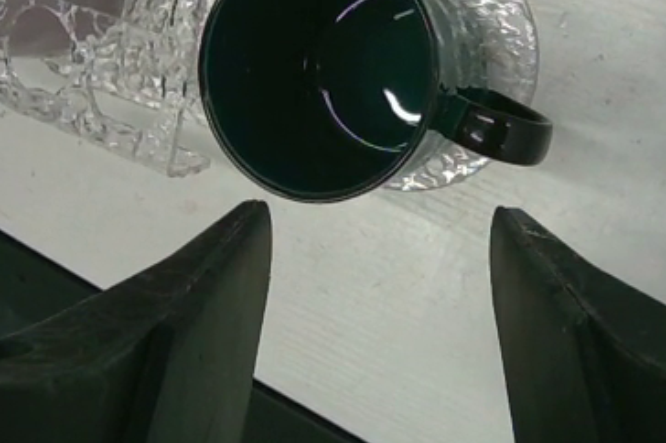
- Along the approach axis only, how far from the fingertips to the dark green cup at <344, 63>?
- 14.7 centimeters
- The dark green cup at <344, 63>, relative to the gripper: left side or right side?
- Left
